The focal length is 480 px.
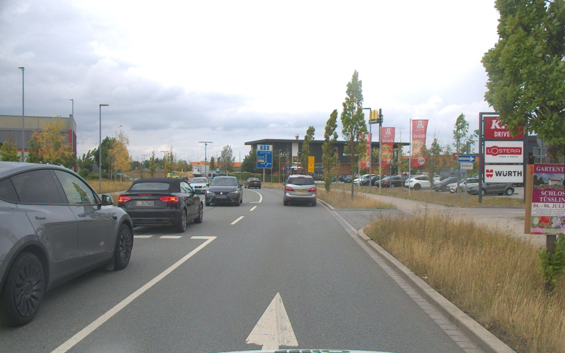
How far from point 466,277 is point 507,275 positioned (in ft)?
2.51

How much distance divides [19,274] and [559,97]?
6.01 metres

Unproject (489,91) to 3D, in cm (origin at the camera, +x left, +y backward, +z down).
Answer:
(-272, -641, -105)

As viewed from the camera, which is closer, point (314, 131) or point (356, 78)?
point (356, 78)

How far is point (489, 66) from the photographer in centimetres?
633

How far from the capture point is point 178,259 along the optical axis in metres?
8.67

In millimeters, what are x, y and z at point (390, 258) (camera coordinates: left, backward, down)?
(-1890, -8728, 1478)

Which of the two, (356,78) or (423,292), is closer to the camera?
(423,292)

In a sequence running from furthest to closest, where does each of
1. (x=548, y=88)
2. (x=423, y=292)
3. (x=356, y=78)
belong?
1. (x=356, y=78)
2. (x=423, y=292)
3. (x=548, y=88)

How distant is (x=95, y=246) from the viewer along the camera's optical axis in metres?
6.54

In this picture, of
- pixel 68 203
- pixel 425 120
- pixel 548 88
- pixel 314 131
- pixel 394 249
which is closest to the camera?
pixel 548 88

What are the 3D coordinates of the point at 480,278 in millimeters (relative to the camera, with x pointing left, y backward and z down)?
(-2643, -6491, 1365)

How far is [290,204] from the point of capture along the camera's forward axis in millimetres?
26393

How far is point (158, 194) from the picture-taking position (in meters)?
12.1

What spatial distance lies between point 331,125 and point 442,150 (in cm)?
938

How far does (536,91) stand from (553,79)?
21 centimetres

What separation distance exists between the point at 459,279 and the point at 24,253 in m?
5.27

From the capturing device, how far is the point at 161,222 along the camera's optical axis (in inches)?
477

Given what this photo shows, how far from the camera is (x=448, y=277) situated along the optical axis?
630 cm

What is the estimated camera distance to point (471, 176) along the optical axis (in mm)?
33297

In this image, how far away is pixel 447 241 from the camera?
28.9 ft

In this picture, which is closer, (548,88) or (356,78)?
(548,88)

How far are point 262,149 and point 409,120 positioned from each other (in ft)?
118
